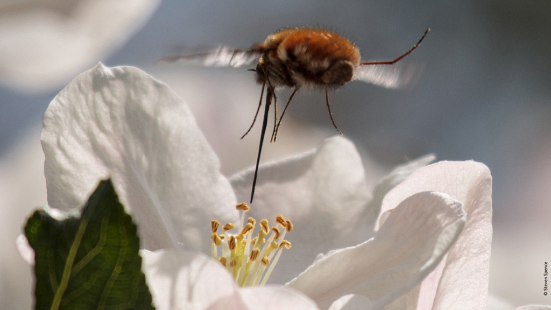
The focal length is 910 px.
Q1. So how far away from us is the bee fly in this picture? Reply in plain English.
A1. The depth of the bee fly is 61 mm.

